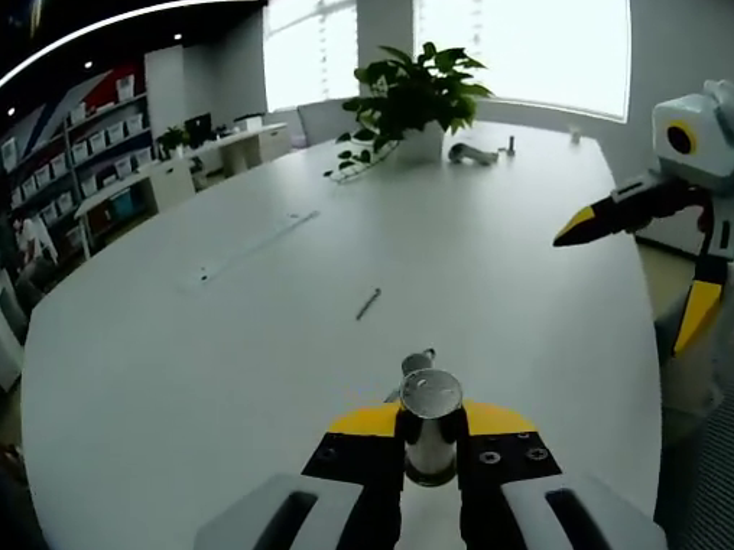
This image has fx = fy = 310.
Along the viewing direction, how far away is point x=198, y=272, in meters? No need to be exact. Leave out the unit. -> 0.45
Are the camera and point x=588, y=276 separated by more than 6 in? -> Yes.
